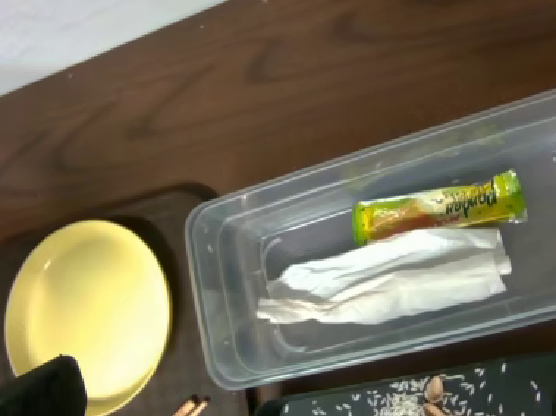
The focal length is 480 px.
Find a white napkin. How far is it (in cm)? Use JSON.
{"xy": [429, 270], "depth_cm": 35.9}
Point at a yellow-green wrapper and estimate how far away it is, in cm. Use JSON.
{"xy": [487, 201], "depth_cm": 36.4}
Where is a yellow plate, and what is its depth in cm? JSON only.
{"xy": [90, 295], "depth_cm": 47.3}
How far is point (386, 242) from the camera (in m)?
0.366
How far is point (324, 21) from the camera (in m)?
0.456
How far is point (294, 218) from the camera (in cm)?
41.0
